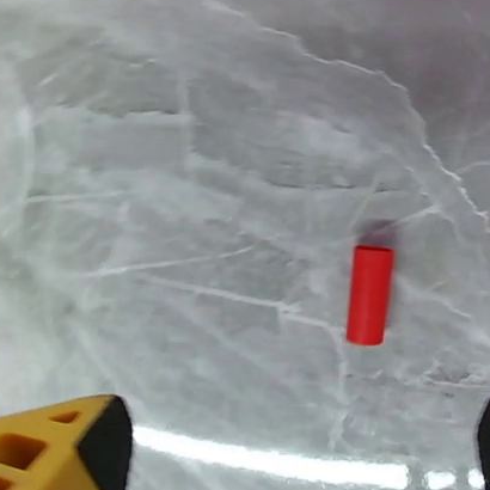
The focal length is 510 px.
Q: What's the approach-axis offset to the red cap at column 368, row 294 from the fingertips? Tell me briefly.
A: 9.2 cm along the approach axis.
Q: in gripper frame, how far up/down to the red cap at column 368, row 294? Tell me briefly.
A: Move 4.4 cm down.
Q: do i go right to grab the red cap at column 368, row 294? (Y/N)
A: Y
